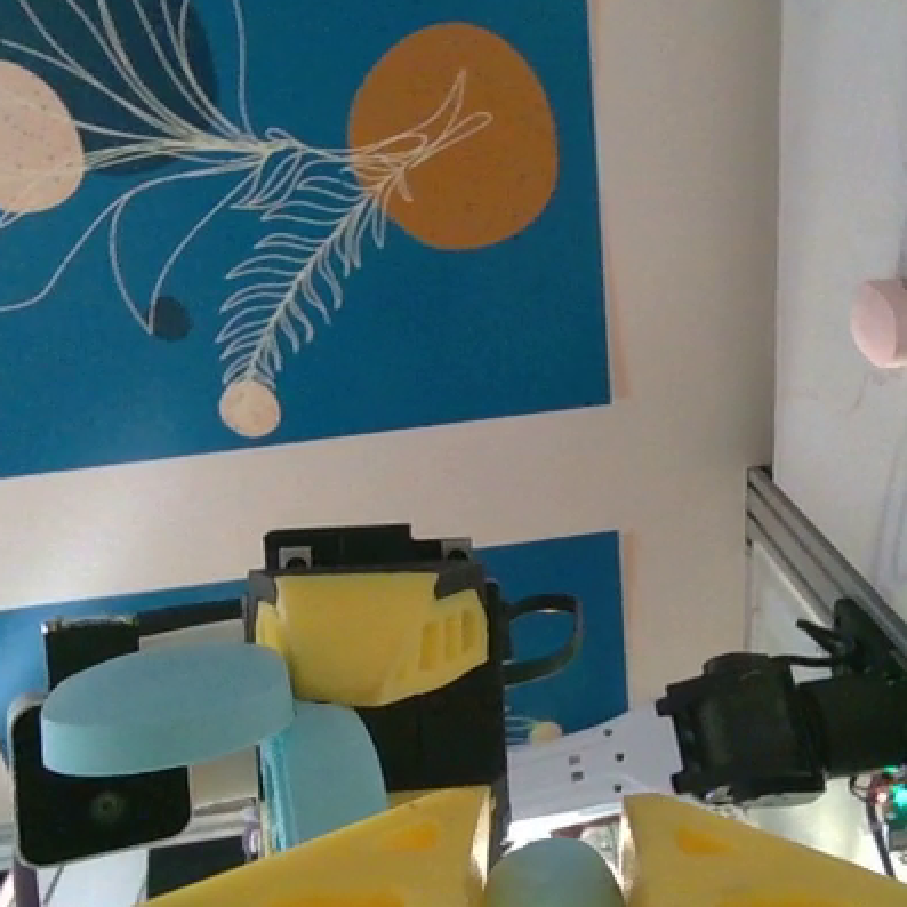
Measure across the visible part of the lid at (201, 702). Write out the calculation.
Real span ≈ 3.8 cm
Edge pixels: (43, 729), (288, 688)
Apparent span = √((288 - 43)² + (729 - 688)²) = 248 px
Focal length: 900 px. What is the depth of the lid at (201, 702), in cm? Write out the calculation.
Distance = focal length · real span / apparent span = 900 · 3.8 / 248 = 13.8 cm
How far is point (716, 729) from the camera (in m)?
0.527
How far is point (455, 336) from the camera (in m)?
0.747
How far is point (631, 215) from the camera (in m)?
0.723
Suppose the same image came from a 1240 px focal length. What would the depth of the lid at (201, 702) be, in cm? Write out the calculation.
Distance = focal length · real span / apparent span = 1240 · 3.8 / 248 = 19.0 cm
